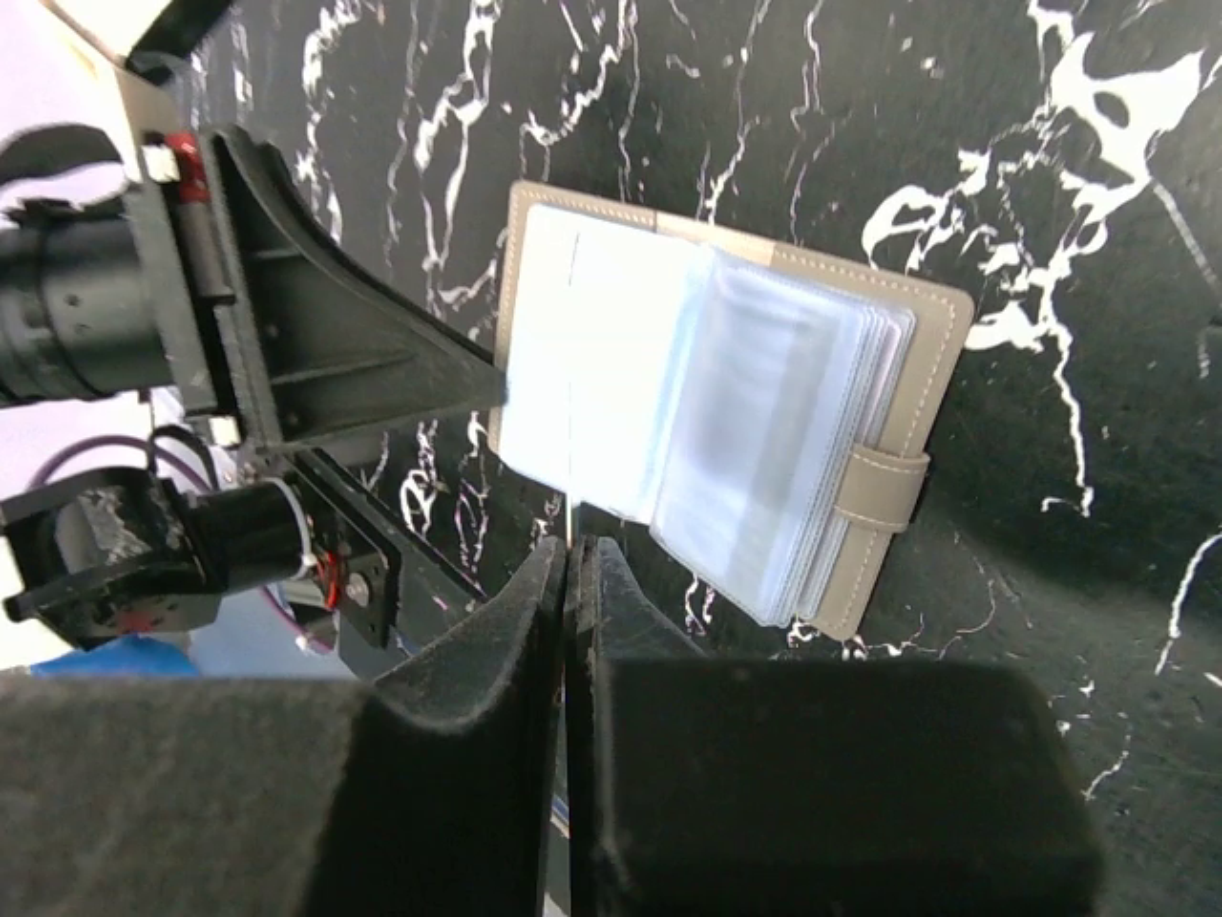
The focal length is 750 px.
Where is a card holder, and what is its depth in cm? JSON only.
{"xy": [863, 501], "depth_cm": 19.8}
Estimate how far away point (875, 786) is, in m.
0.03
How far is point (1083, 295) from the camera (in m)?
0.17
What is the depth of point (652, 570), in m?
0.28
